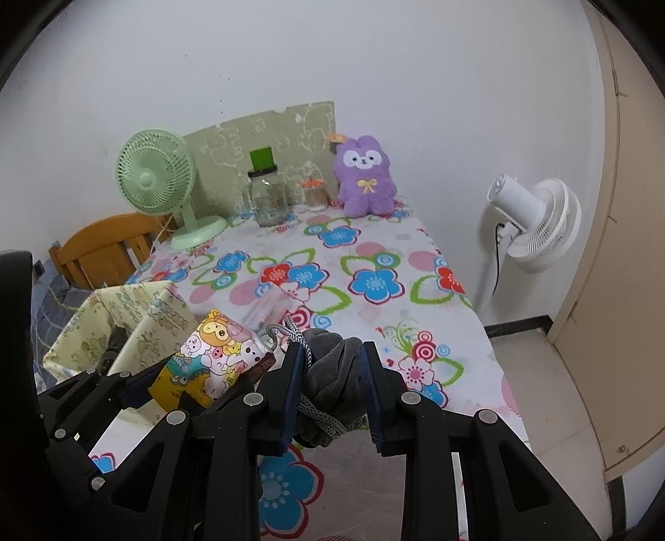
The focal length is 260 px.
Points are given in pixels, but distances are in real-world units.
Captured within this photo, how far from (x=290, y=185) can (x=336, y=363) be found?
2.133ft

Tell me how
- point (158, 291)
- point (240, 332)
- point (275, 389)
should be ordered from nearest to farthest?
point (275, 389), point (240, 332), point (158, 291)

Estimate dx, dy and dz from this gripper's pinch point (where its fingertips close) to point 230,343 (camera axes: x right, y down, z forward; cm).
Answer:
(-5.9, -0.2, 1.0)

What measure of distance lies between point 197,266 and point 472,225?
79.1cm

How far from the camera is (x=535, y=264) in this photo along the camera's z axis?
49.8 centimetres

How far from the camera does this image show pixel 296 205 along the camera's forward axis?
2.255 ft

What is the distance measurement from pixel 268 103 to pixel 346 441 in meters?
0.72

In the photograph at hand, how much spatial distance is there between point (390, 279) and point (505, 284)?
31.57 inches

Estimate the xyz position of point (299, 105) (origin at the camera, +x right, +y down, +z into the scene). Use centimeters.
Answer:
(-8.0, -46.2, 53.6)

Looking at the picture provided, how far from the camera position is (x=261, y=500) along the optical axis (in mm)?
151

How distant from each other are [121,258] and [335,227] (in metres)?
0.87

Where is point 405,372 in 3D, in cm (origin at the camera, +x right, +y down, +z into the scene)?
(7.7, 8.9, 24.5)

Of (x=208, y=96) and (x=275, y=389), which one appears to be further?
(x=208, y=96)

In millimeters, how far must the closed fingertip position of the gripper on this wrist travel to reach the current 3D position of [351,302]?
215

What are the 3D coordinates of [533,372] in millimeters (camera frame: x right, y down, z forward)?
(967, 413, 880)

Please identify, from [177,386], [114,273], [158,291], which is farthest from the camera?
[114,273]

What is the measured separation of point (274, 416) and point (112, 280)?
1204 mm

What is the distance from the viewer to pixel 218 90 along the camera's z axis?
0.49 metres

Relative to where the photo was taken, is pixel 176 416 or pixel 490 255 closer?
pixel 176 416

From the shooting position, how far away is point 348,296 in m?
0.35

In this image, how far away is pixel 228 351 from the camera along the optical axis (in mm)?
136

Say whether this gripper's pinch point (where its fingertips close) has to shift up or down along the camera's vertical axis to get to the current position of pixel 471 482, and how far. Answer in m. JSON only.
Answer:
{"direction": "down", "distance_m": 0.022}

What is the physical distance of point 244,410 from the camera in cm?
7.1

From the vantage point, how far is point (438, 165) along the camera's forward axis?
62.0 cm

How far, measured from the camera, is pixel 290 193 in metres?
0.69

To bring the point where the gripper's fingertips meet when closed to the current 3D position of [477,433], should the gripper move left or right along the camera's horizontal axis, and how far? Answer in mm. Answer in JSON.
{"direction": "right", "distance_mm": 43}

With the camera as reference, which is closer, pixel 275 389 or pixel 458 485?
pixel 275 389
